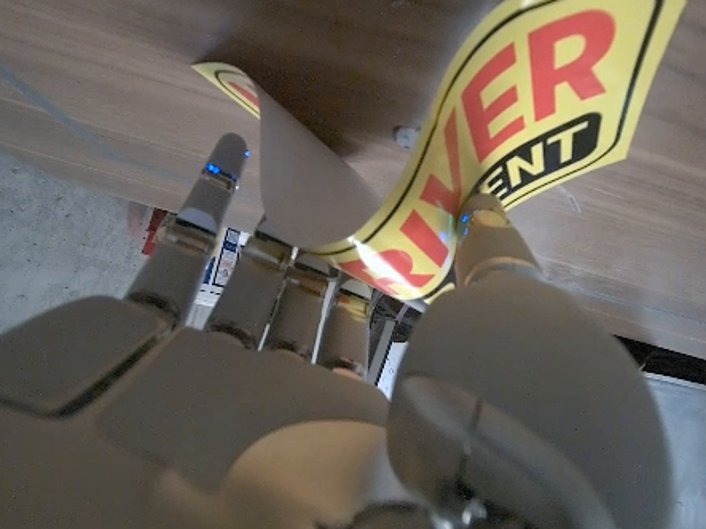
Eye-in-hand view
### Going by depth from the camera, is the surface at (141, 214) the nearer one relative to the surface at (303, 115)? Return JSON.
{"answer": false}

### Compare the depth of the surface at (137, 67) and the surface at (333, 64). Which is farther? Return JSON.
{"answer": "surface at (137, 67)"}

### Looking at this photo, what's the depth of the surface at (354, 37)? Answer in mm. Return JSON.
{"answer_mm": 130}

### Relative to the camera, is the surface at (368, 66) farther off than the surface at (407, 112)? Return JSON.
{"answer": false}

